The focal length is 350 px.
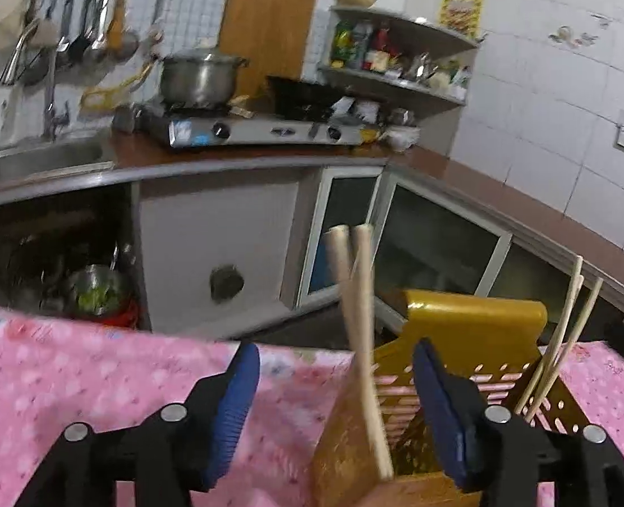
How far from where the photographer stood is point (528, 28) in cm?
114.2

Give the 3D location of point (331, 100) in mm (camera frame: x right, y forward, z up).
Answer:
(68, 1199, 566)

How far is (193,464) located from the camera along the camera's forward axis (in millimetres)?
63

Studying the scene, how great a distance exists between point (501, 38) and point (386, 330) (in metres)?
1.529

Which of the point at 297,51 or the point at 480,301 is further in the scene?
the point at 297,51

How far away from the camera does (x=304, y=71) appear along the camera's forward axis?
4.935 feet

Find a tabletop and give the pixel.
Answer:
(26, 398)

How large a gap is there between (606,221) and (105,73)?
2.076 metres

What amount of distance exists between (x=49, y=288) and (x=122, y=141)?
554 mm

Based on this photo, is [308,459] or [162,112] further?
[162,112]

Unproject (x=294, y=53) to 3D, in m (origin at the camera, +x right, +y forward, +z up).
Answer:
(-0.090, 1.396, 0.911)

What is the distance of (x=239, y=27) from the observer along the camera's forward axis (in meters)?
1.179

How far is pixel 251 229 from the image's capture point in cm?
112.5

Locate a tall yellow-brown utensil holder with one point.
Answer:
[391, 471]

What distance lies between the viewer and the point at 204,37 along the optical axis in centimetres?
113.7

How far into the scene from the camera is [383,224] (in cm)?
135.8

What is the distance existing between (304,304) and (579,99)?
1.522m

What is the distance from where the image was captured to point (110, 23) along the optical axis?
0.841 m

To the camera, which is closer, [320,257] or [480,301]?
[480,301]
